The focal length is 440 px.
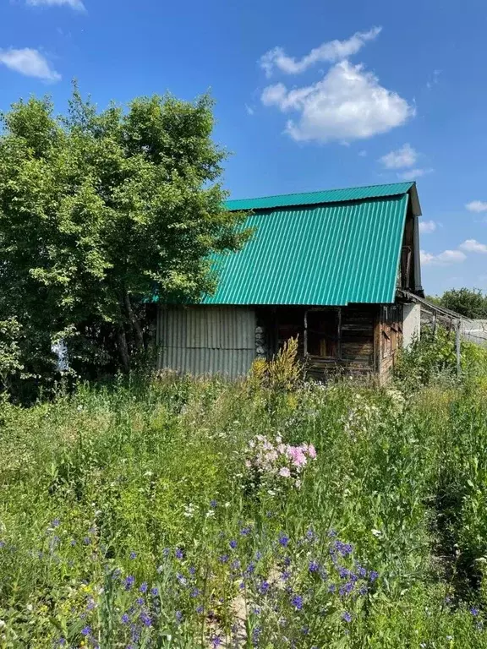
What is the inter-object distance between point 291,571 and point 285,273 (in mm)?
10504

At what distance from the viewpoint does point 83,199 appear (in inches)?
384

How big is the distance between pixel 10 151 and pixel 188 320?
21.7ft

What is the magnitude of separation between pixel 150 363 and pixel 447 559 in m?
10.3

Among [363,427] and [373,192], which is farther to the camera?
[373,192]

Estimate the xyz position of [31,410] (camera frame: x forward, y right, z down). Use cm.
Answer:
(779, -379, 153)

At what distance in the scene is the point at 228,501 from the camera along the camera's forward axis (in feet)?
14.4

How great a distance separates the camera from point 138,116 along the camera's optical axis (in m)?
11.6

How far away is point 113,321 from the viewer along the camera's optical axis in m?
11.1

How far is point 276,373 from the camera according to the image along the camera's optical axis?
8055 millimetres

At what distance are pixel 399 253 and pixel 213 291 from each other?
516 centimetres

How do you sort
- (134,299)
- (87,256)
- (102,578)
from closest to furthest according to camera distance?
(102,578)
(87,256)
(134,299)

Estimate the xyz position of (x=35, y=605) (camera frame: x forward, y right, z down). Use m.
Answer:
(2.87, -1.37, 1.85)

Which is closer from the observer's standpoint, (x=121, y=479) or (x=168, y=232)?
(x=121, y=479)

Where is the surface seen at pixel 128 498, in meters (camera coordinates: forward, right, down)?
(3.95, -1.05, 1.58)

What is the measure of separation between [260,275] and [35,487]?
9.49m

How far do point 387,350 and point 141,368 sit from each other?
766cm

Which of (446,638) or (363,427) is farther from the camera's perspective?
(363,427)

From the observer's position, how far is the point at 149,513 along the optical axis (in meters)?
3.86

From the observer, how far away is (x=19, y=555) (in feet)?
9.98

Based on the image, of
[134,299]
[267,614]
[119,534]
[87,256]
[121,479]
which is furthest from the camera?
[134,299]

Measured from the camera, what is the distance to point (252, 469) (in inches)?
187

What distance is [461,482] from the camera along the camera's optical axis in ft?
15.8
